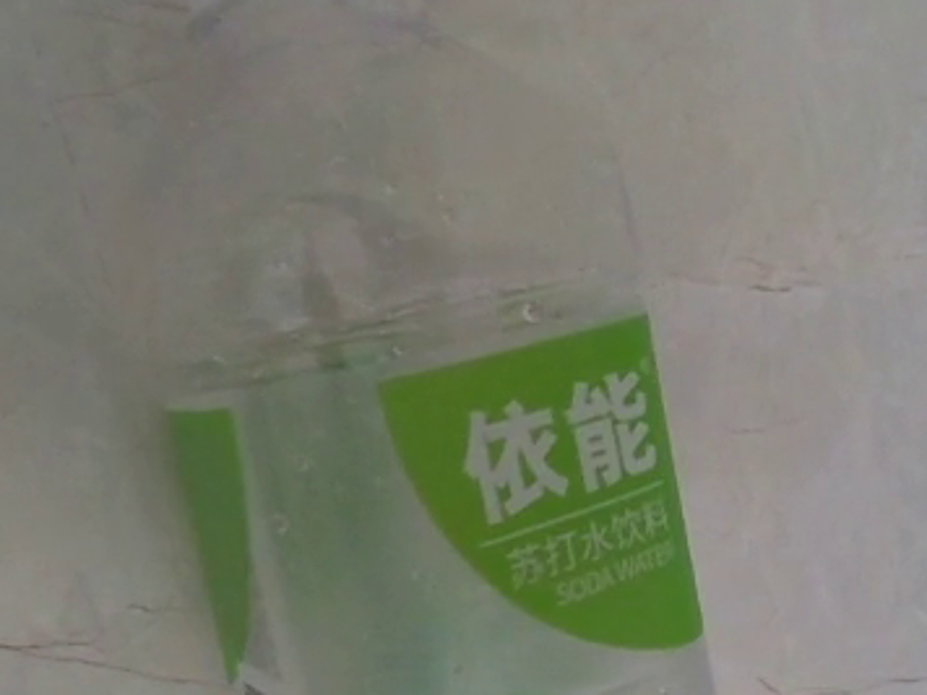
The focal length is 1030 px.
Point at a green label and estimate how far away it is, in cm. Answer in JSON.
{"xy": [535, 449], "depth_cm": 11.3}
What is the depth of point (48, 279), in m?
0.15
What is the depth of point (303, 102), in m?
0.12
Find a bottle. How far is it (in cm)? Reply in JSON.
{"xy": [407, 344], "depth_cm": 11.0}
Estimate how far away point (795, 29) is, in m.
0.19
